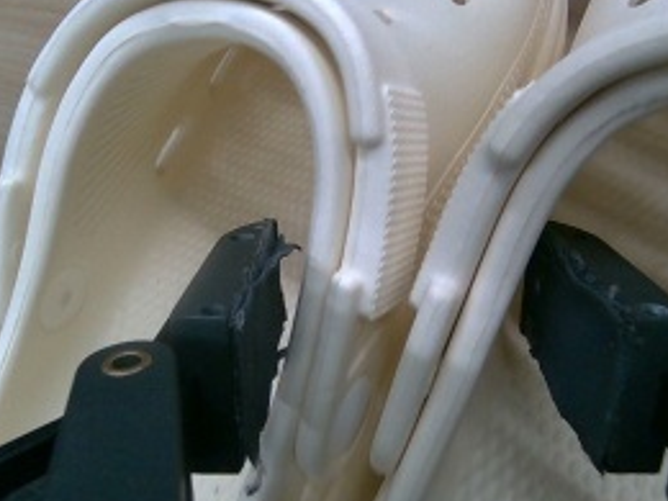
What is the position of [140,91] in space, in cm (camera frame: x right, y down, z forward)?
(-4.3, -3.6, 12.6)

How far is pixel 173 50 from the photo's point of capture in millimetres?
107

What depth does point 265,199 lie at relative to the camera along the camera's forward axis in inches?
7.69

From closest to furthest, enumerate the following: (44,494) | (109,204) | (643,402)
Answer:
(44,494) < (643,402) < (109,204)

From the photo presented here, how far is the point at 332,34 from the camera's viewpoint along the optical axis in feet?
0.270

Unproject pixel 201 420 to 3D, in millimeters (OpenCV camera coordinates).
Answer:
(-17, 22, 75)

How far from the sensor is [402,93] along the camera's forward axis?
0.273 feet

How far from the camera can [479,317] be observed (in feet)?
0.272

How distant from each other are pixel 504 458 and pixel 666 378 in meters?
0.080

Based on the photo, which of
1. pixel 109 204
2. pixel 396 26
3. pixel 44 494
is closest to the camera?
pixel 44 494

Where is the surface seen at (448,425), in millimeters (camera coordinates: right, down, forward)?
(18, 28, 89)

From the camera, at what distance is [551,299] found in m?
0.088

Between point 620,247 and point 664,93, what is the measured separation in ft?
0.334

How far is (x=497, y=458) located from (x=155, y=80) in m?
0.123

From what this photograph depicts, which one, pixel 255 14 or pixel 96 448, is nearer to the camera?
pixel 96 448

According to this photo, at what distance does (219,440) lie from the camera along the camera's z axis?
0.076 meters

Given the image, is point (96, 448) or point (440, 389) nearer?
point (96, 448)

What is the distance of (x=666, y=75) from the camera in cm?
6.3

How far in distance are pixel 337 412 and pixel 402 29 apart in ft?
0.252

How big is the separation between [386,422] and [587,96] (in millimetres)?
58

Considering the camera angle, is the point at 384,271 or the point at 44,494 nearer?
the point at 44,494

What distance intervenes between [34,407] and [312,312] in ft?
0.256

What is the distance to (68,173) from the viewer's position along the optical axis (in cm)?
12.3
